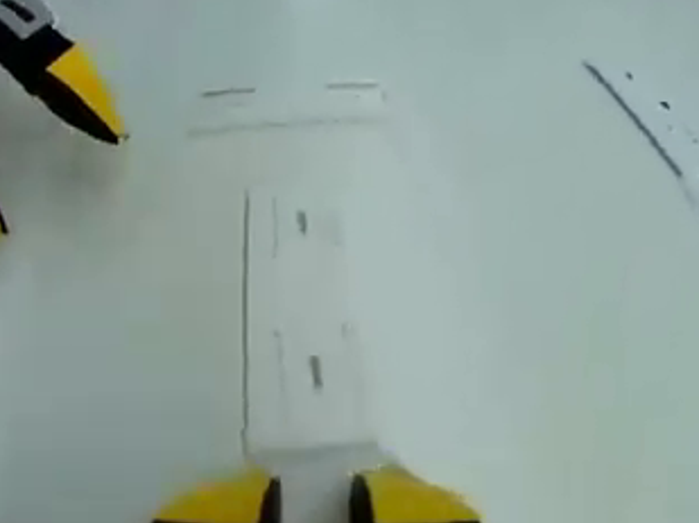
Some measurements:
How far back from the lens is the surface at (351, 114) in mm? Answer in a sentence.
The z-distance from the camera to the surface at (351, 114) is 203 millimetres.

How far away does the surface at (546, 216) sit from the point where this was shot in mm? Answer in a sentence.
The camera sees the surface at (546, 216) at a depth of 179 millimetres.

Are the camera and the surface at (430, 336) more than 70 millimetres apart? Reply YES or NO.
YES

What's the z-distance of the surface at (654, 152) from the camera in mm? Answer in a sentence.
The surface at (654, 152) sits 207 millimetres from the camera.

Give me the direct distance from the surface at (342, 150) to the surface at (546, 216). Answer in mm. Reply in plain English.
Straight-line distance, the surface at (342, 150) to the surface at (546, 216): 86 millimetres.

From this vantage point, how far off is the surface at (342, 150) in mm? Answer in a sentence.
The camera is separated from the surface at (342, 150) by 191 millimetres.

